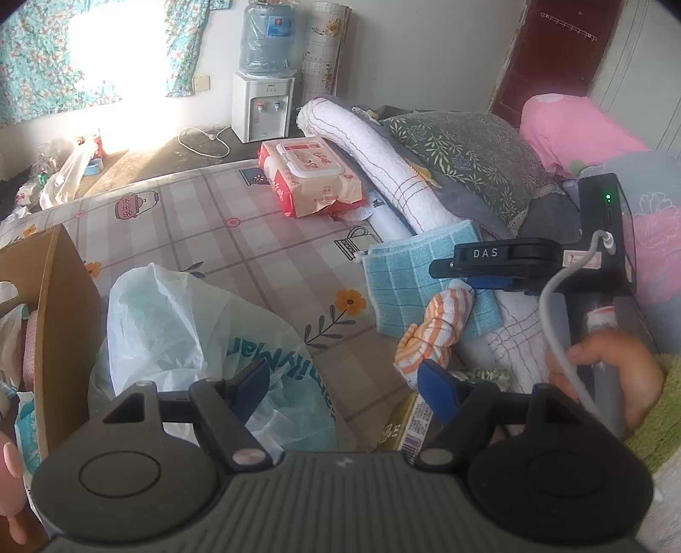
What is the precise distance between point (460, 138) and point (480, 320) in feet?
1.131

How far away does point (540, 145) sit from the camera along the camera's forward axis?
639 mm

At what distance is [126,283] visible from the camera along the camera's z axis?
19.1 cm

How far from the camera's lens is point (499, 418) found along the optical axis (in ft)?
0.275

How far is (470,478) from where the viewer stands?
0.051 meters

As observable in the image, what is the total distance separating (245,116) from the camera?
1.347m

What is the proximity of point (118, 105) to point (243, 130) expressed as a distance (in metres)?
0.726

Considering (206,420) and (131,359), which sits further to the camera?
(131,359)

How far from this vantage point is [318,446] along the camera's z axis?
0.634 ft

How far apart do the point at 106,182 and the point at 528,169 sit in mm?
1651

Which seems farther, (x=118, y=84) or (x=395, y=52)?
(x=395, y=52)

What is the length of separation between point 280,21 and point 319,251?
4.419 feet

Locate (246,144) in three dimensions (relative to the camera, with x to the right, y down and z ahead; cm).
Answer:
(-50.7, -75.1, 144.6)

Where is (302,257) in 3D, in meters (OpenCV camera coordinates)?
(-0.053, -0.042, 0.388)

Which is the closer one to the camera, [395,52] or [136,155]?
[136,155]

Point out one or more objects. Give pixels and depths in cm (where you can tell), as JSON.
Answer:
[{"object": "rolled white blanket", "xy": [375, 157], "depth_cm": 42.2}, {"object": "light blue checked towel", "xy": [409, 272], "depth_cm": 34.1}, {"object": "cardboard box", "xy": [60, 323]}, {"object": "leaf-patterned pillow", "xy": [464, 149], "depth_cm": 46.3}, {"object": "white plastic bag", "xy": [179, 332], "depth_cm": 17.4}, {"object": "orange-and-white striped cloth", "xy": [439, 328]}]

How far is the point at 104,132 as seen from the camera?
116.0 cm

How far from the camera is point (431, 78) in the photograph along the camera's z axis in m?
1.832
